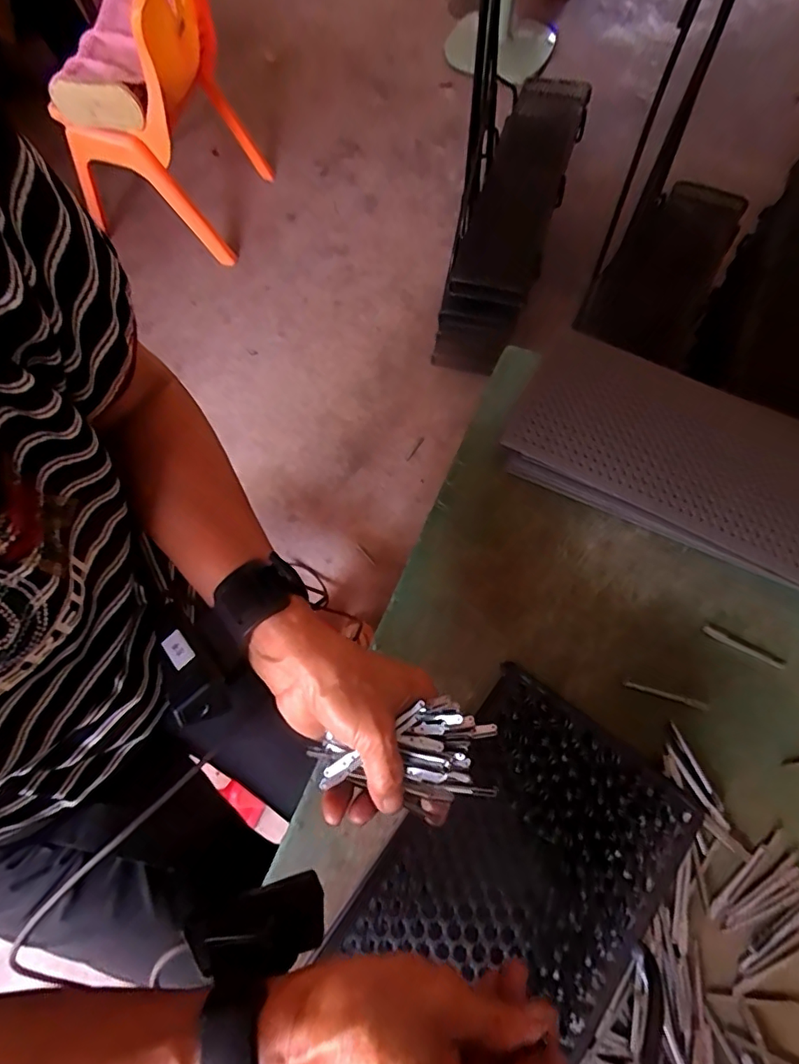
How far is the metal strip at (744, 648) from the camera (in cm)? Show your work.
Edges: (703, 626), (784, 667)
Actual size ≈ 7.5 cm
Size in pixels = √((784 - 703)² + (667 - 626)²) = 91 px
Focal length ≈ 520 px
Distance from the camera = focal length × actual size / size in pixels = 520 × 7.5 / 91 = 42.9 cm
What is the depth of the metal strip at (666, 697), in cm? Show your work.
Edges: (623, 682), (708, 708)
Actual size ≈ 7.1 cm
Size in pixels = √((708 - 623)² + (708 - 682)²) = 89 px
Distance from the camera = focal length × actual size / size in pixels = 520 × 7.1 / 89 = 41.5 cm
